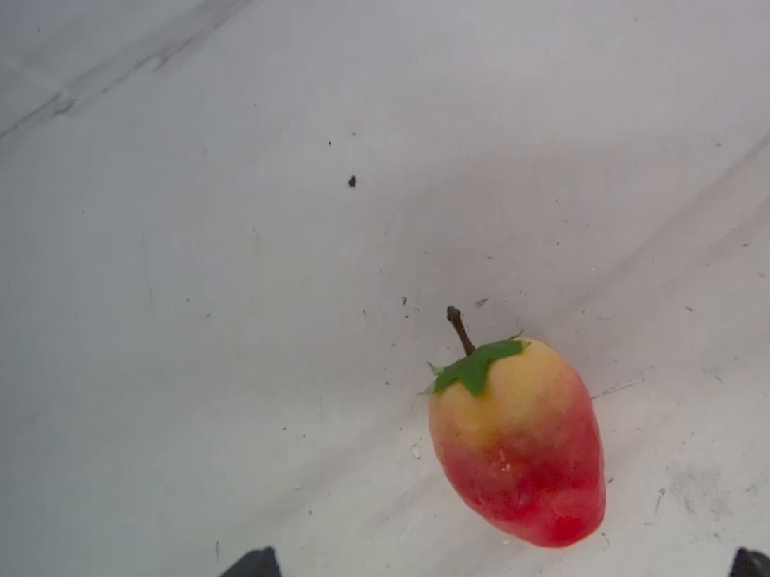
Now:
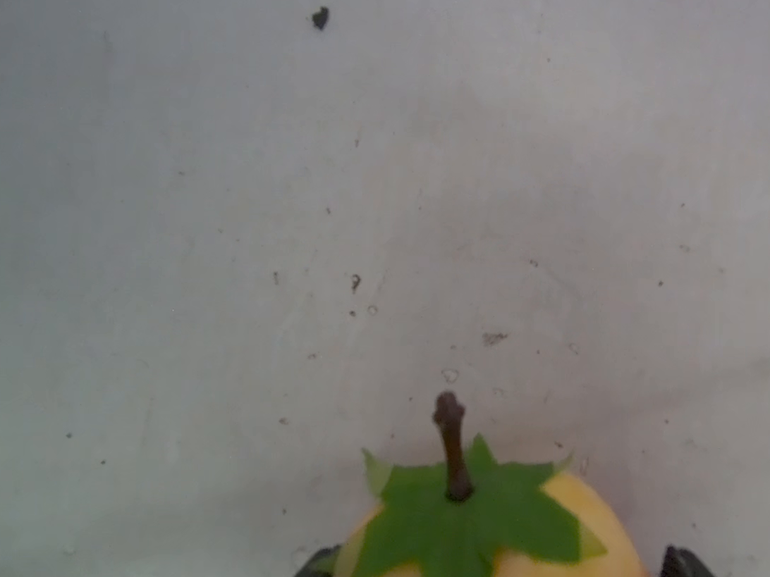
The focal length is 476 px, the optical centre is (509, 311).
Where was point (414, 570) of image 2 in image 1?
[458, 382]
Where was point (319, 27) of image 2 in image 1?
[353, 185]
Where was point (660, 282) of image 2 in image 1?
[557, 243]
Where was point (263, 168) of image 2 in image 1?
[344, 262]
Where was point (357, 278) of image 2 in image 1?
[405, 298]
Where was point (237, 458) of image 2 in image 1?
[370, 410]
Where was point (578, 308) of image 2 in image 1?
[519, 272]
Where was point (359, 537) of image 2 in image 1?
[433, 387]
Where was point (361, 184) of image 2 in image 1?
[393, 252]
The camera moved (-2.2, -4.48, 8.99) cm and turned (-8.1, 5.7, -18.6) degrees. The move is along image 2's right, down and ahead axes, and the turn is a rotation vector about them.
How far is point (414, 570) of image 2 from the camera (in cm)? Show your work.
Same point in image 1: (458, 382)
Lens distortion: small, but non-square pixels can throw off triangulation
Estimated depth ≈ 7.0 cm
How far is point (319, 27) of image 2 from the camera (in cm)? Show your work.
Same point in image 1: (353, 185)
Lens distortion: small, but non-square pixels can throw off triangulation
Estimated depth ≈ 11.5 cm
